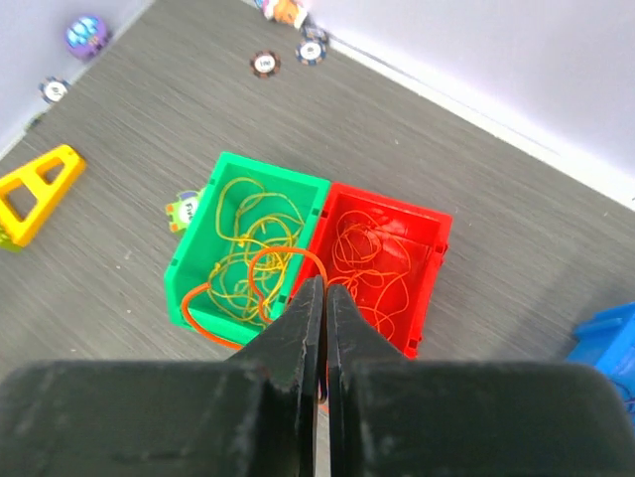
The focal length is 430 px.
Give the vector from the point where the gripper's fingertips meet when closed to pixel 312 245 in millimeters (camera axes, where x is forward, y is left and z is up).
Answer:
(251, 7, 10)

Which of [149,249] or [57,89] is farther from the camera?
[57,89]

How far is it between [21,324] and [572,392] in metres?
0.600

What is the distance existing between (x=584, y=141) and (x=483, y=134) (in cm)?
10.7

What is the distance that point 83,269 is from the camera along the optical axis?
1.688ft

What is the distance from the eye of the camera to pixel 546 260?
449mm

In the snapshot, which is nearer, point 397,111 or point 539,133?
point 539,133

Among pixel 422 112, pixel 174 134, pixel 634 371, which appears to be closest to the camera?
pixel 634 371

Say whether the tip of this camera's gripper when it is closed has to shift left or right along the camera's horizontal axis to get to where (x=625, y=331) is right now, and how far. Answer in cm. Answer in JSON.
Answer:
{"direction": "right", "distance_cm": 23.4}

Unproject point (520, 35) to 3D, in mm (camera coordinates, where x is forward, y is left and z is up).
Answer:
(396, -192, 192)

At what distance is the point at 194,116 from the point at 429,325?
15.28 inches

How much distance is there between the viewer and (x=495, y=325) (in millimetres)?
436

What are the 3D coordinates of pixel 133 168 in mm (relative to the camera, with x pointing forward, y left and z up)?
(548, 232, 88)

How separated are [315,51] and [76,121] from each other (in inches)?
13.05

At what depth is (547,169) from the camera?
1.574 ft

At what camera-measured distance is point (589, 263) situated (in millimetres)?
442

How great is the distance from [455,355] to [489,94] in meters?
0.295

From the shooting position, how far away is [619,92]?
378 mm

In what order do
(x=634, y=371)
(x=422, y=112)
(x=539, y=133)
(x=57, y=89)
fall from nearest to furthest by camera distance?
1. (x=634, y=371)
2. (x=539, y=133)
3. (x=422, y=112)
4. (x=57, y=89)

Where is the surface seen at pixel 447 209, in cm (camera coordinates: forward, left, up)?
(48.0, -14.8, 3.3)

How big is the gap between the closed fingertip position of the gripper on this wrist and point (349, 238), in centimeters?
32.1

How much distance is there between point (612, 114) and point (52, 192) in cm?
62.9

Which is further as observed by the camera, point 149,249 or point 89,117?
point 89,117

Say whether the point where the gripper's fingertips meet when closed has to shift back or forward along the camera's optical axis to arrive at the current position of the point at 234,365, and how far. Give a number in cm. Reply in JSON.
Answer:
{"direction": "back", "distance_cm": 11.4}

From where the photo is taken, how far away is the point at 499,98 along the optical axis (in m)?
0.482

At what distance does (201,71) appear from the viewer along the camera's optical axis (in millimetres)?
582

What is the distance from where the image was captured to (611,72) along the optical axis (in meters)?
0.368
